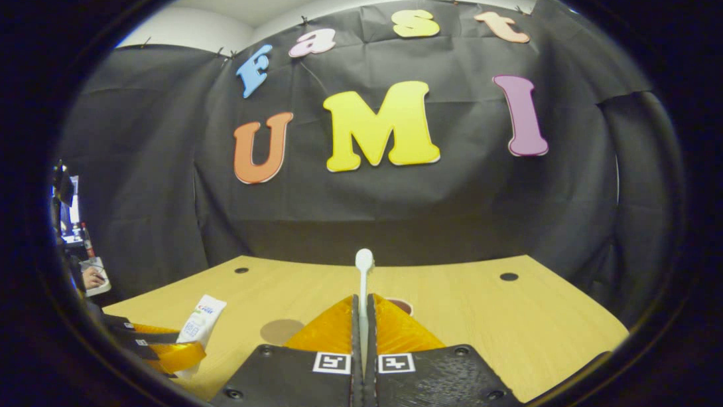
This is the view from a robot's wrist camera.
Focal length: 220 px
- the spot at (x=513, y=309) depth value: 29.2 cm
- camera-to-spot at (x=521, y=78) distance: 42.6 cm
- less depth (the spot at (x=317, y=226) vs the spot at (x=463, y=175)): The spot at (x=463, y=175)
